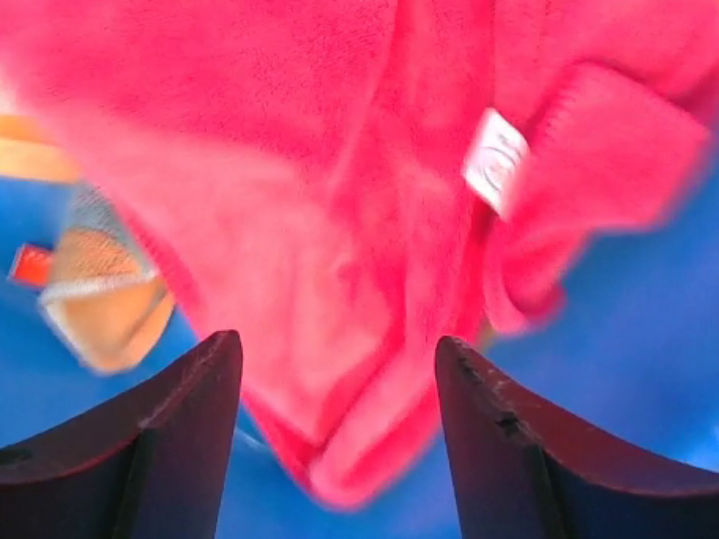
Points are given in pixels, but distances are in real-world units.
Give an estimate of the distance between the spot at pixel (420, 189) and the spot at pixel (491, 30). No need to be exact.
~6 cm
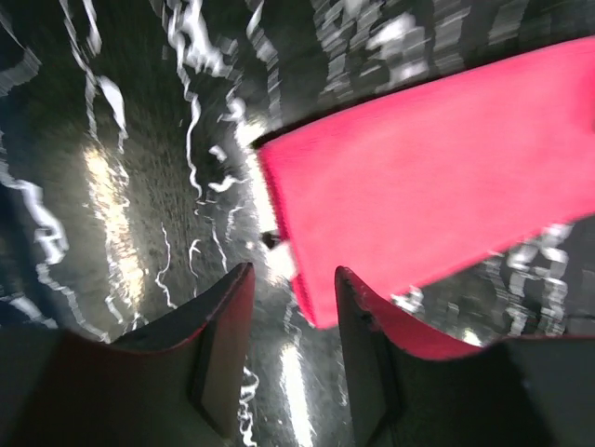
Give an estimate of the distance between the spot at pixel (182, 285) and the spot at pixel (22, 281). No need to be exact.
~10 cm
